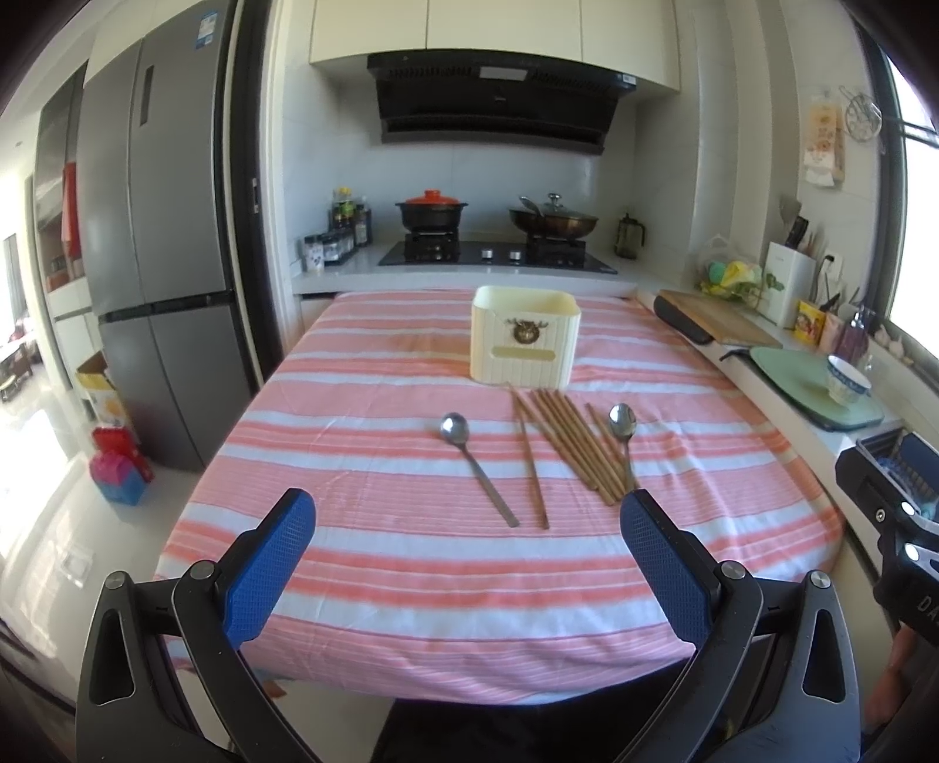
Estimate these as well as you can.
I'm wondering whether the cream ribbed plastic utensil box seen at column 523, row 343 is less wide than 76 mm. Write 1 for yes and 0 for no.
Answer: 0
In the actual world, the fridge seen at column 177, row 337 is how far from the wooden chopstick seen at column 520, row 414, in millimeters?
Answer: 1159 mm
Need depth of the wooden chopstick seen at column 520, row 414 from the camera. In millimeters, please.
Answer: 496 mm
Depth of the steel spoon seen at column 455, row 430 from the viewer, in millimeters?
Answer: 445 mm
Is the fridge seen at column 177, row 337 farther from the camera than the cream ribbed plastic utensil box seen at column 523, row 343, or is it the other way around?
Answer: The fridge
